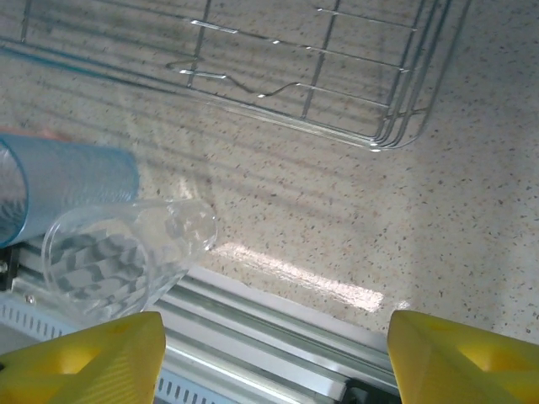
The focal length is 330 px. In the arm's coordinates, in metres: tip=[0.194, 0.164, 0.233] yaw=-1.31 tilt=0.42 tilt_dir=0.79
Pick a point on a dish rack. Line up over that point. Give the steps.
Dish rack: at (349, 71)
Going straight down, the gripper lands at: (327, 218)
Error right in the picture ~ 0.019 m
Error up in the picture ~ 0.132 m
Picture right, in the arm's axes = (cos(yaw), sin(yaw)) = (cos(-1.31), sin(-1.31)) = (0.258, -0.966)
Picture up, in the arm's axes = (-sin(yaw), cos(yaw)) = (0.966, 0.258)
Move = error right * picture right + error up * picture up = 0.019 * (0.258, -0.966) + 0.132 * (0.966, 0.258) = (0.132, 0.016) m
Goal = tip + move = (0.194, 0.164) + (0.132, 0.016) = (0.326, 0.180) m
Distance to move = sqrt(0.132**2 + 0.016**2) = 0.133 m
Lined up before moving (within 0.02 m)? 0.133 >= 0.02, so no
